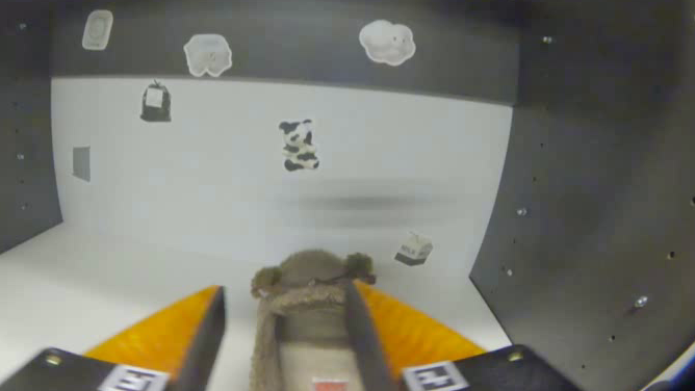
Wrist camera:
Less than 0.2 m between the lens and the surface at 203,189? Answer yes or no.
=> no
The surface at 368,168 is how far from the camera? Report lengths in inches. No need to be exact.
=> 12 in
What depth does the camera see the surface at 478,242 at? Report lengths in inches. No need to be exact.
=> 13 in
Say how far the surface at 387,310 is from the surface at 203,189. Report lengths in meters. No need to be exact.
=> 0.24 m
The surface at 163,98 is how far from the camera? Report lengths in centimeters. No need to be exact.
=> 26 cm
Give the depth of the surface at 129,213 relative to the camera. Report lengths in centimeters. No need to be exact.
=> 31 cm
